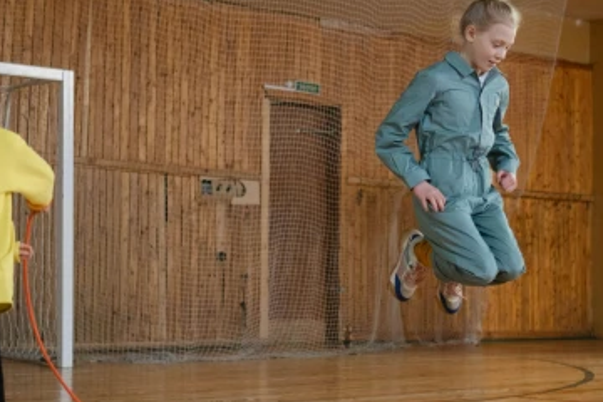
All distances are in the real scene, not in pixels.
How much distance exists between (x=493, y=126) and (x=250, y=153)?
6359 millimetres

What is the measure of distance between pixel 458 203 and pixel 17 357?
5.57 m

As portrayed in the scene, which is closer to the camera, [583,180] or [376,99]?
[376,99]

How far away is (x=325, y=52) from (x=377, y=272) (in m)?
2.12

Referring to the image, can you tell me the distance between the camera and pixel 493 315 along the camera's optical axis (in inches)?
492

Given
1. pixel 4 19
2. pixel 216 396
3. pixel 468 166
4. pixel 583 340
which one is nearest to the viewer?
pixel 468 166

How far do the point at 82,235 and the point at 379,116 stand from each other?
3064 millimetres

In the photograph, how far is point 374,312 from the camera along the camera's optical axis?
11074 millimetres

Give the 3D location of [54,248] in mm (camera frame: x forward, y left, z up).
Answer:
(9191, 1895, -368)

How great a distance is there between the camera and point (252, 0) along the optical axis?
1061 cm

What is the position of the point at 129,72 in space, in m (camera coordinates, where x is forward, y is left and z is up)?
(10.04, 1.44, 1.07)

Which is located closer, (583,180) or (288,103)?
(288,103)

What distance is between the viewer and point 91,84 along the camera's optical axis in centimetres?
984

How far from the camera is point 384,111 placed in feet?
36.5

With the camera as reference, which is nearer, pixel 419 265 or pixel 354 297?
pixel 419 265

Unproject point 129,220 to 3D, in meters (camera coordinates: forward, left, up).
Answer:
(9.91, 1.42, -0.16)

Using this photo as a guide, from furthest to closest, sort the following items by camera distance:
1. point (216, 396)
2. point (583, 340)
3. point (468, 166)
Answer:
point (583, 340), point (216, 396), point (468, 166)

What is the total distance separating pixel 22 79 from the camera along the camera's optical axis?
9.47 meters

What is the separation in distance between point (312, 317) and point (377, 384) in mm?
3445

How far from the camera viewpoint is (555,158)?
13.3 meters

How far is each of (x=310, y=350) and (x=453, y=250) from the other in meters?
6.18

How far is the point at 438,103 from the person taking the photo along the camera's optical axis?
4.36 metres

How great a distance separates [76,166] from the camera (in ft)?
31.7
